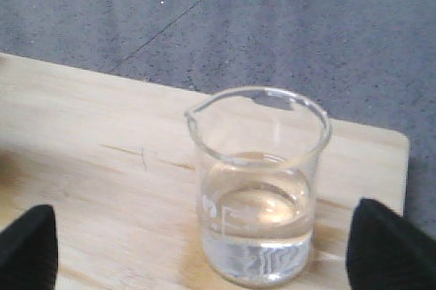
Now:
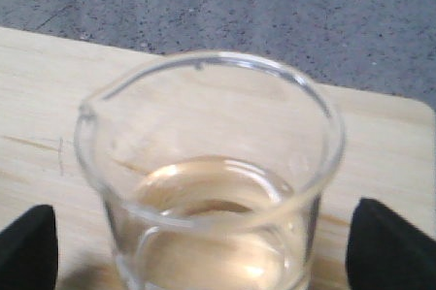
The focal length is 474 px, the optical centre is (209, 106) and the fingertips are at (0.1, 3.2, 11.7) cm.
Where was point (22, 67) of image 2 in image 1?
[108, 99]
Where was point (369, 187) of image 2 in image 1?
[357, 185]
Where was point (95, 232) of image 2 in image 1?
[173, 204]
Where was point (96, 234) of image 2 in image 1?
[174, 205]
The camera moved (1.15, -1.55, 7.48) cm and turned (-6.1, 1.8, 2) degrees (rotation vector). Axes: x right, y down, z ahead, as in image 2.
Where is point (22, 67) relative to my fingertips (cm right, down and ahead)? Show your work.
Same point in image 1: (108, 99)
Lens distortion: small
Without the rotation = (108, 99) rotated by (6.1, -1.8, -2) degrees = (90, 52)
Disparity in x = 90 - 22 = 68 px
Pixels from centre = 90 - 209 = -119 px
Depth = (focal length * move right - pixels from centre * move ahead) / disparity = (474 * 1.15 - (-119) * 7.48) / 68 = (545.1 - (-890.12)) / 68 = 1435.22 / 68 = 21.1 cm
Right of the camera = (x - centre x) * depth / focal length = (22 - 209) * 21.1 / 474 = -8.3 cm
Down from the camera = (y - centre y) * depth / focal length = (67 - 106) * 21.1 / 474 = -1.7 cm
Offset = (right, down, depth) - fingertips = (-8.3, -1.7, 21.1) - (0.1, 3.2, 11.7) = (-8.4, -4.9, 9.4) cm
Would the fingertips close on that exact spot? no
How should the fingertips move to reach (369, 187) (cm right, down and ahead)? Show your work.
Same point in image 1: (357, 185)
Lens distortion: small
Without the rotation = (357, 185) rotated by (6.1, -1.8, -2) degrees = (341, 129)
Disparity in y = 129 - 187 = -58 px
Pixels from centre = 129 - 106 = 23 px
Depth = (focal length * move down - pixels from centre * move ahead) / disparity = (474 * (-1.55) - 23 * 7.48) / (-58) = (-734.7 - 172.04) / (-58) = -906.74 / (-58) = 15.6 cm
Right of the camera = (x - centre x) * depth / focal length = (369 - 209) * 15.6 / 474 = 5.3 cm
Down from the camera = (y - centre y) * depth / focal length = (187 - 106) * 15.6 / 474 = 2.7 cm
Offset = (right, down, depth) - fingertips = (5.3, 2.7, 15.6) - (0.1, 3.2, 11.7) = (5.2, -0.5, 3.9) cm
Would the fingertips close on that exact spot? no
